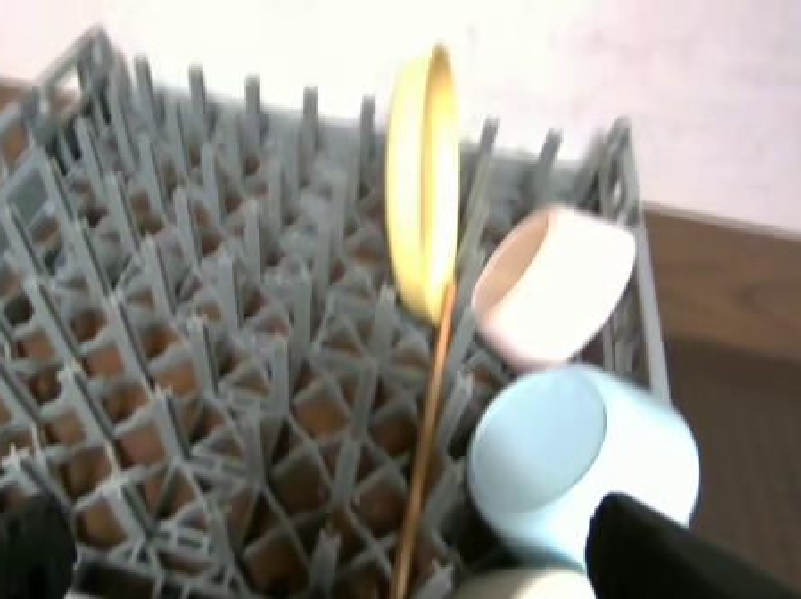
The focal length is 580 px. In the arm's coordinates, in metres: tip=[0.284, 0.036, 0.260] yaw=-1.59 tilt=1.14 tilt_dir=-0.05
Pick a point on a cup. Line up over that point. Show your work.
Cup: pixel (580, 439)
Spot straight below the gripper: below the image
Gap right in the image ≈ 0.136 m
Gap up in the image ≈ 0.102 m
Image right, in the arm's axes = (cos(yaw), sin(yaw)) = (cos(-1.59), sin(-1.59)) = (-0.019, -1.000)
Image up, in the arm's axes = (-sin(yaw), cos(yaw)) = (1.000, -0.019)
Move = gap right · image right + gap up · image up = 0.136 · (-0.019, -1.000) + 0.102 · (1.000, -0.019) = (0.099, -0.138) m
New position = tip + move = (0.284, 0.036) + (0.099, -0.138) = (0.383, -0.102) m
Length of the move = √(0.099² + (-0.138)²) = 0.170 m
Lined up already (within 0.02 m)? 0.170 ≥ 0.02, so no
